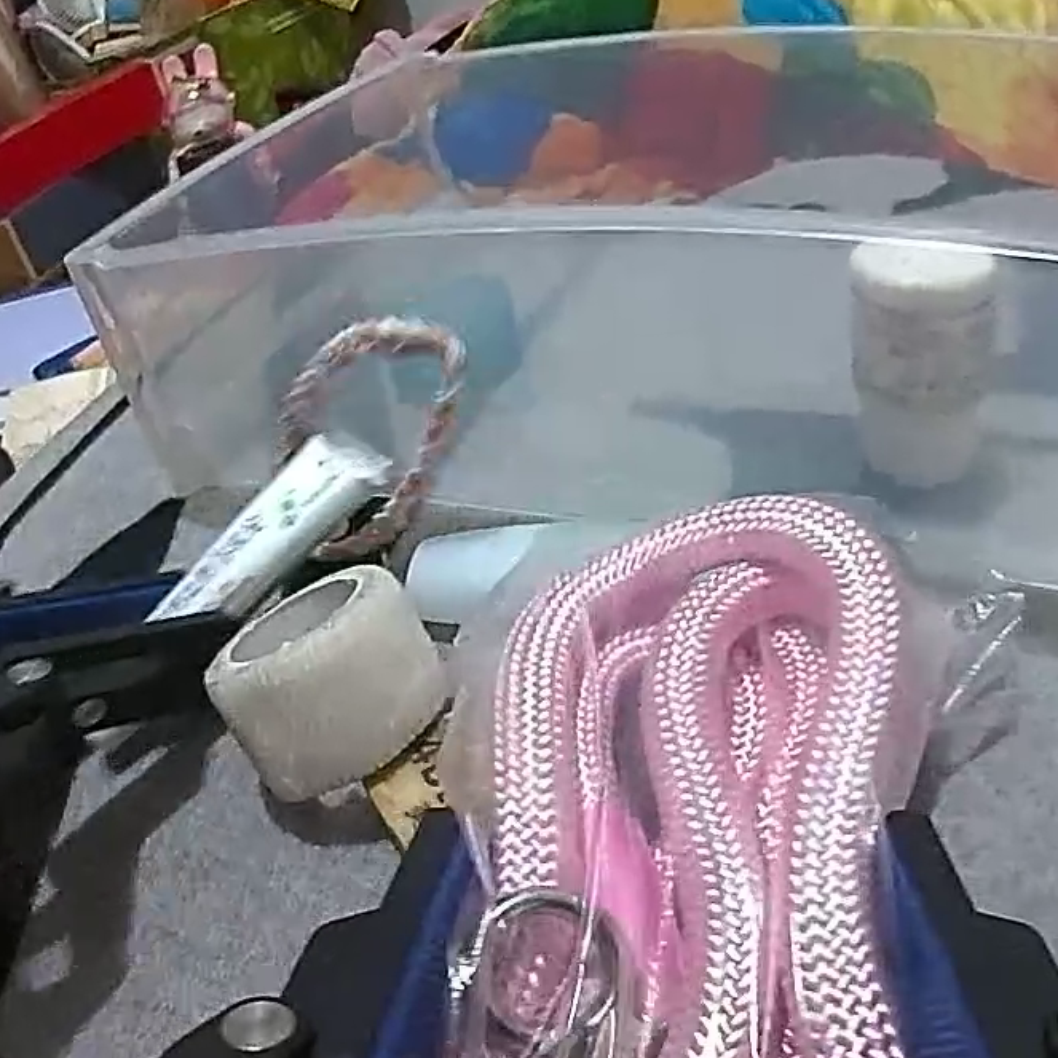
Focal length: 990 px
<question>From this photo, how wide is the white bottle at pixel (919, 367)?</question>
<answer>2.3 cm</answer>
